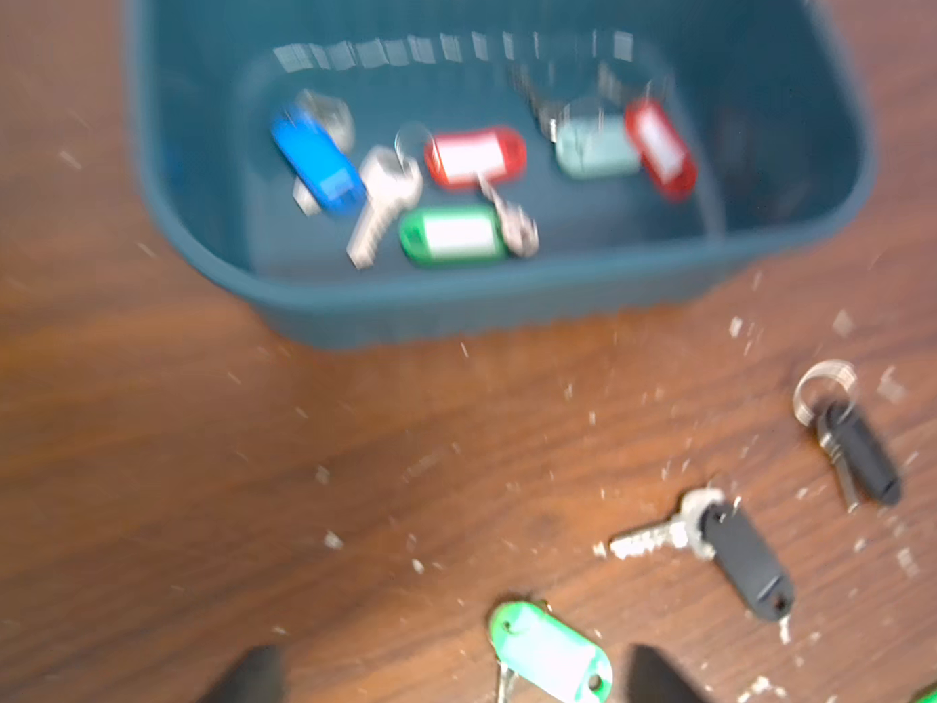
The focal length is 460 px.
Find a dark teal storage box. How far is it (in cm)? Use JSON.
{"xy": [396, 33], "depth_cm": 22.2}
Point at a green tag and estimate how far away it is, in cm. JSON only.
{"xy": [540, 646], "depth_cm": 16.7}
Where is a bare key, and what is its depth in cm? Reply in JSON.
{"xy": [391, 174], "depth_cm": 21.1}
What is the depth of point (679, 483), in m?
0.20
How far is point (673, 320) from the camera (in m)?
0.22
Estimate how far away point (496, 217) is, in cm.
21.3
